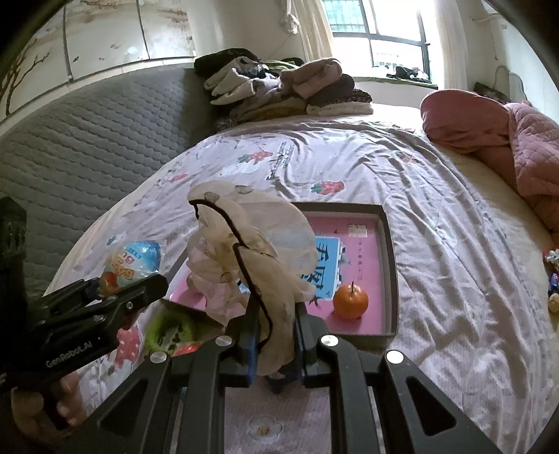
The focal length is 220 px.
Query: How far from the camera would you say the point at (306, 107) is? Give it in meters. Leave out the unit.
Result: 1.046
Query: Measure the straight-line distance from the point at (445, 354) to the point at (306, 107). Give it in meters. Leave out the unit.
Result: 1.274
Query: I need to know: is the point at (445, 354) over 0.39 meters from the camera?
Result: no
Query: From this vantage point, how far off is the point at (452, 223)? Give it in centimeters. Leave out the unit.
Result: 28.7
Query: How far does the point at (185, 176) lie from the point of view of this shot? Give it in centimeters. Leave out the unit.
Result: 63.8
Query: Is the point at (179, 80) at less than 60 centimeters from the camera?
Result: no
